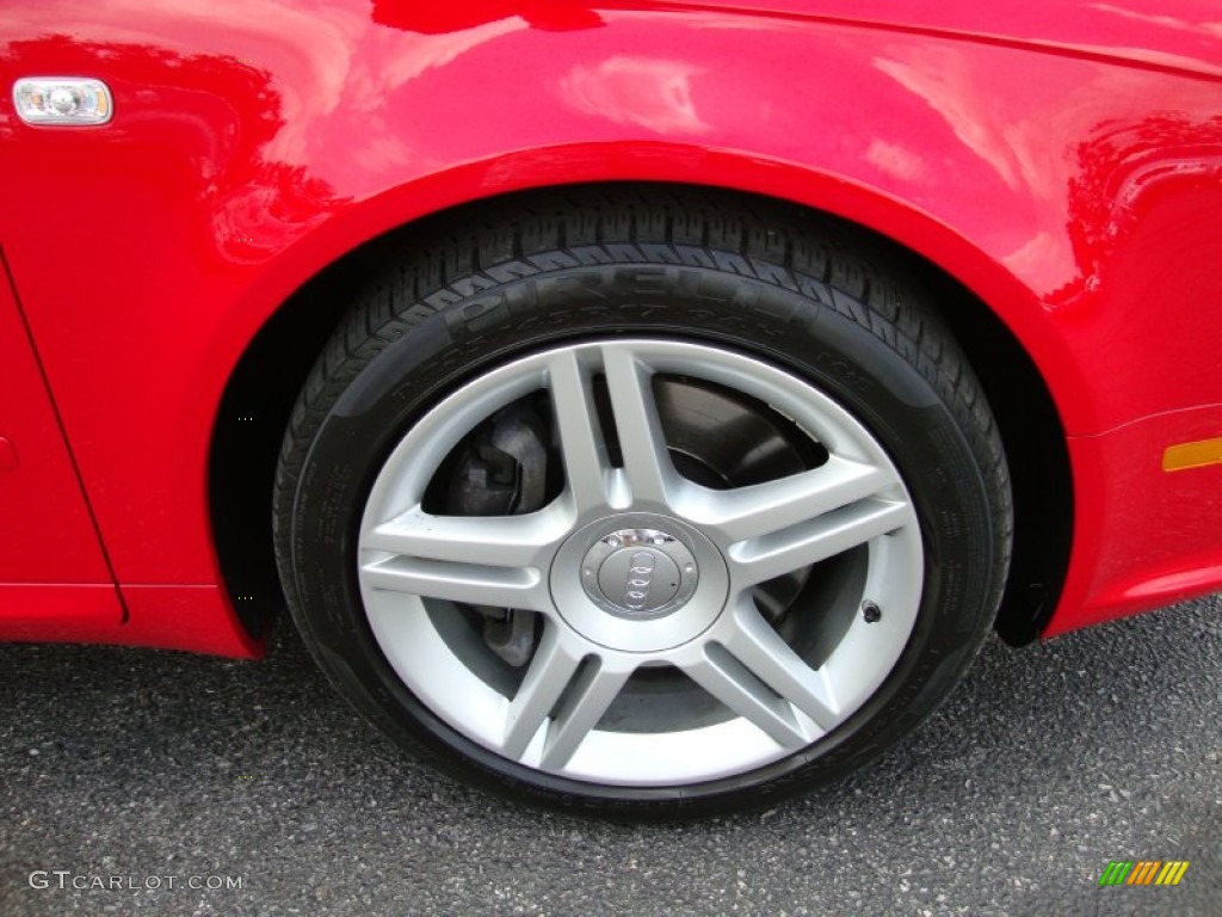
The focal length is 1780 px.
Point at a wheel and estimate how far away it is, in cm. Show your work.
Location: (642, 504)
Endpoints: (275, 498), (1008, 510)
Apparent size = √((1008 − 275)² + (510 − 498)²) = 733 px
Physical size ≈ 64.6 cm
Distance from the camera = focal length × physical size ÷ apparent size = 1780 × 64.6 ÷ 733 = 156.9 cm
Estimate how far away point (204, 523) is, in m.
1.576
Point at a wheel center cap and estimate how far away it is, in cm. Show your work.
Location: (640, 573)
Endpoints: (581, 571), (699, 574)
Apparent size = √((699 − 581)² + (574 − 571)²) = 118 px
Physical size ≈ 10.5 cm
Distance from the camera = focal length × physical size ÷ apparent size = 1780 × 10.5 ÷ 118 = 158.4 cm
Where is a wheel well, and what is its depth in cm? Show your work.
Location: (332, 295)
Endpoints: (221, 405), (1059, 429)
Apparent size = √((1059 − 221)² + (429 − 405)²) = 838 px
Physical size ≈ 74.9 cm
Distance from the camera = focal length × physical size ÷ apparent size = 1780 × 74.9 ÷ 838 = 159.1 cm
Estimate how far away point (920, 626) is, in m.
1.597
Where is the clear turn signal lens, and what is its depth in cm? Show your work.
Location: (62, 100)
Endpoints: (12, 98), (113, 104)
Apparent size = √((113 − 12)² + (104 − 98)²) = 101 px
Physical size ≈ 8.0 cm
Distance from the camera = focal length × physical size ÷ apparent size = 1780 × 8.0 ÷ 101 = 141.0 cm
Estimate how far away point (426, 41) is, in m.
1.399
